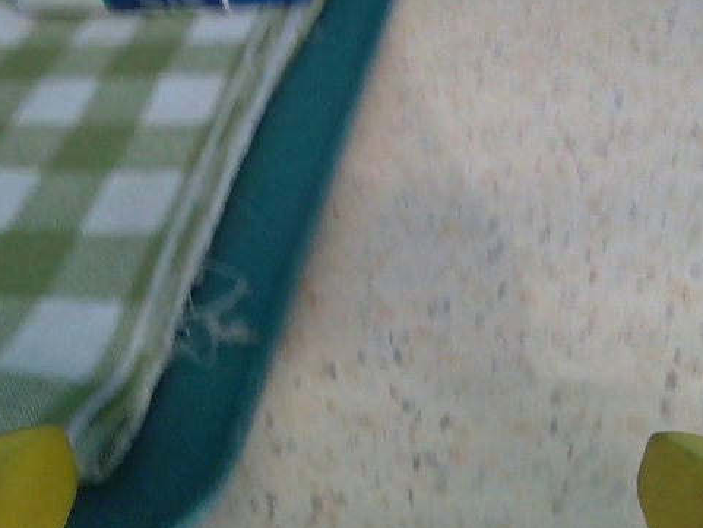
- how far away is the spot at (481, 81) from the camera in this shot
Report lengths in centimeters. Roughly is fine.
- around 20 cm
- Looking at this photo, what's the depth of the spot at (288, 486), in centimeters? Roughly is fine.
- around 13 cm
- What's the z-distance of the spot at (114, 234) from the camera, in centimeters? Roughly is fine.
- around 16 cm
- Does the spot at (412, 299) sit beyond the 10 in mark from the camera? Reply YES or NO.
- NO
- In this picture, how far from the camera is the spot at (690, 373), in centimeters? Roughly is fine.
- around 13 cm
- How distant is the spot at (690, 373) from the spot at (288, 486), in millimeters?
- around 96 mm
